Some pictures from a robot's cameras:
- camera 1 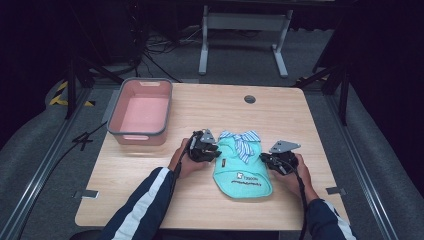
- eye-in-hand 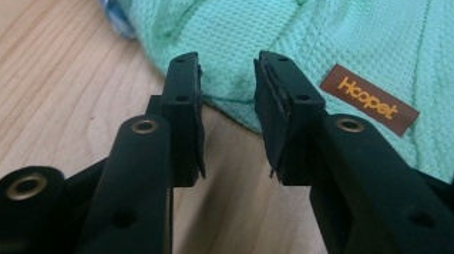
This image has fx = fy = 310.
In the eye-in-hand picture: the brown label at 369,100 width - 1.0 cm.
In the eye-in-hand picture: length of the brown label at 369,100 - 3.1 cm.
